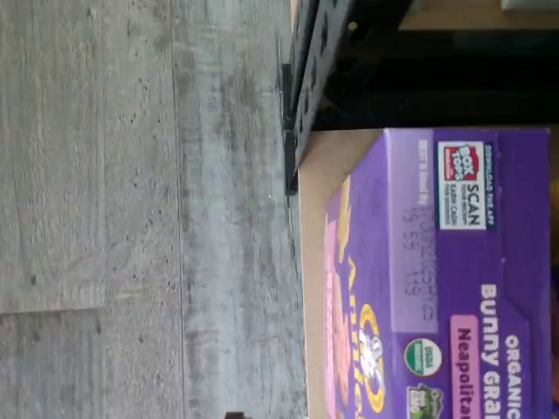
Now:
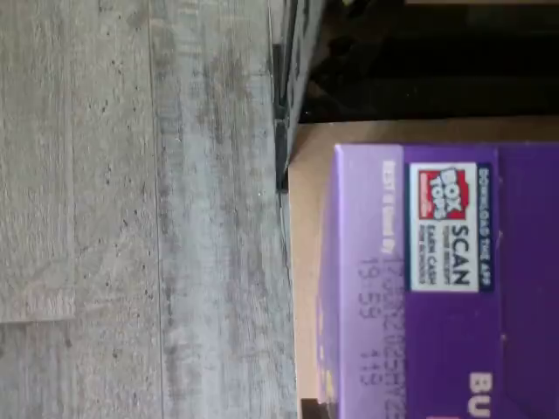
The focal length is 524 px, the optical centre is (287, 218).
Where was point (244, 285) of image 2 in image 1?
[257, 278]
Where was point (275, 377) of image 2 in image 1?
[285, 360]
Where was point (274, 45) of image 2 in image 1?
[284, 65]
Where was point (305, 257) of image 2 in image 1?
[313, 246]
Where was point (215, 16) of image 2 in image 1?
[230, 39]
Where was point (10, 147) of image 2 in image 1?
[48, 154]
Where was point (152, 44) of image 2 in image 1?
[175, 63]
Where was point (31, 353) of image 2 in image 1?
[65, 338]
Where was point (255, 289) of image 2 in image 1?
[266, 281]
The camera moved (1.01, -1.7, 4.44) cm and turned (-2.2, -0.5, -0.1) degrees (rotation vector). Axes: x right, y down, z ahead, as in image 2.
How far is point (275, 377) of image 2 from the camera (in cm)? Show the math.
Match in image 1: (285, 360)
Lens distortion: small
Without the rotation = (285, 360) rotated by (2.2, 0.5, 0.1) degrees = (289, 339)
Parallax in y = 339 - 377 = -38 px
Pixels from centre = 339 - 218 = 121 px
Depth = (focal length * move down - pixels from centre * move ahead) / parallax = (524 * (-1.7) - 121 * 4.44) / (-38) = (-890.8 - 537.24) / (-38) = -1428.04 / (-38) = 37.6 cm
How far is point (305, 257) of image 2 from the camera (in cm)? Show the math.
Match in image 1: (313, 246)
Lens distortion: small
Without the rotation = (313, 246) rotated by (2.2, 0.5, 0.1) degrees = (318, 226)
Parallax in y = 226 - 257 = -31 px
Pixels from centre = 226 - 218 = 8 px
Depth = (focal length * move down - pixels from centre * move ahead) / parallax = (524 * (-1.7) - 8 * 4.44) / (-31) = (-890.8 - 35.52) / (-31) = -926.32 / (-31) = 29.9 cm
